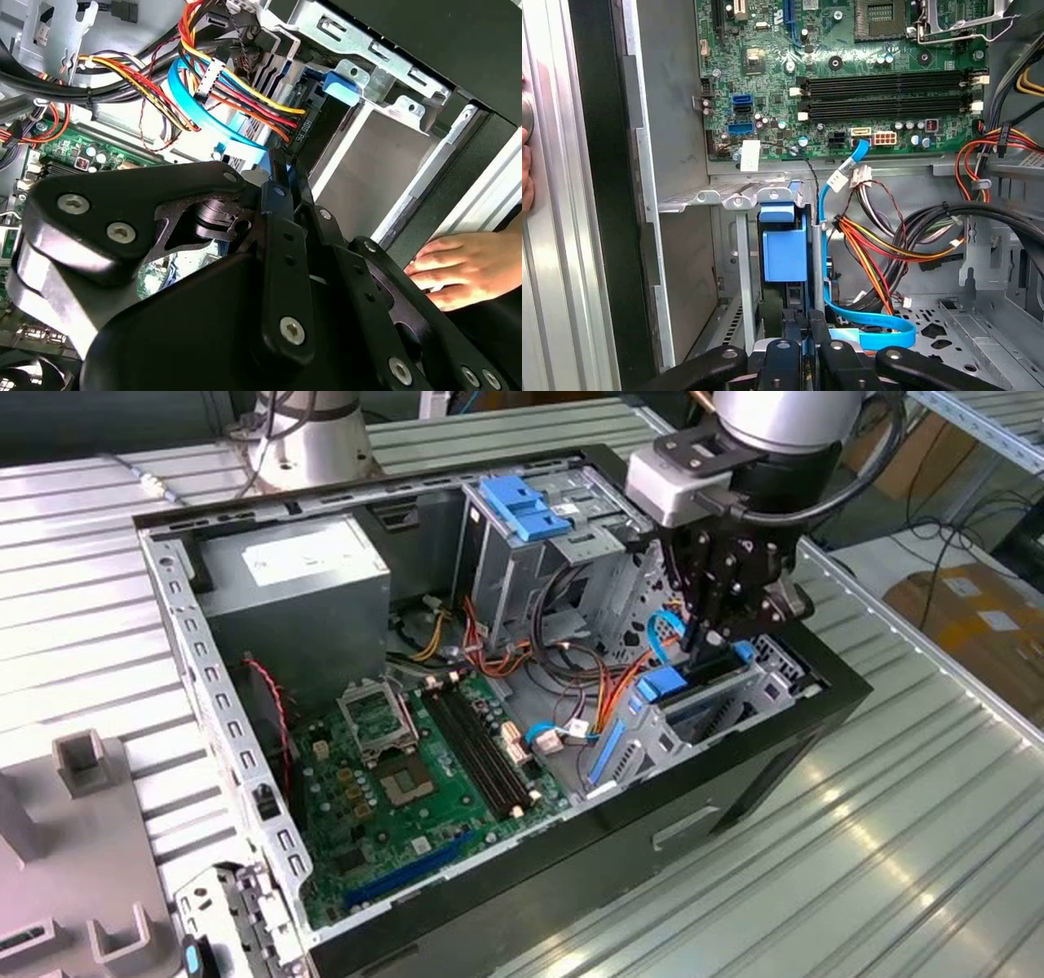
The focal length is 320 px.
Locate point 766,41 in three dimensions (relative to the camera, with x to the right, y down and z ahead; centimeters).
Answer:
(-1.4, -13.8, 27.8)

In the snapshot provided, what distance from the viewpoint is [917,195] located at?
0.298 m

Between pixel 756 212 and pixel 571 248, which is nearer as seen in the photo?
pixel 756 212

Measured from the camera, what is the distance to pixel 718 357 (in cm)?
10.1

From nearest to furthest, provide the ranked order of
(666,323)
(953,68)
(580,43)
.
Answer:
(580,43), (666,323), (953,68)

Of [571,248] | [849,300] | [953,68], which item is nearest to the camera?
[953,68]

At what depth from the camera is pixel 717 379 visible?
0.094 m

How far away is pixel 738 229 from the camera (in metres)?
0.164

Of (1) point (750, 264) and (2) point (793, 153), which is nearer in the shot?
(1) point (750, 264)

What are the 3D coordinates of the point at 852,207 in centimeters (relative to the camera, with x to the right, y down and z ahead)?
(6.5, 0.7, 30.3)

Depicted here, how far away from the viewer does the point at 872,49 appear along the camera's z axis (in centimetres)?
27.2

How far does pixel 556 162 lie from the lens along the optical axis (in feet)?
1.081

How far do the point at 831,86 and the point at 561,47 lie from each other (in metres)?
0.266

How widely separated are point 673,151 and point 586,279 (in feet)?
0.700

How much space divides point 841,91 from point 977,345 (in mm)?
225

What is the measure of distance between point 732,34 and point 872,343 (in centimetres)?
26.2

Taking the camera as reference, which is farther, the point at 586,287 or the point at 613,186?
the point at 586,287

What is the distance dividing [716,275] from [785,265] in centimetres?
18.5

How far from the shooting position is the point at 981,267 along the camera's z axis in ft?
0.822

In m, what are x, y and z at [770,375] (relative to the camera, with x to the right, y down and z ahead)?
(-0.004, 0.050, 0.091)

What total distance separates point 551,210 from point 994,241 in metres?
0.420

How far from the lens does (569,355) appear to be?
362 mm

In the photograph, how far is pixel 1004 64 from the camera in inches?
10.76
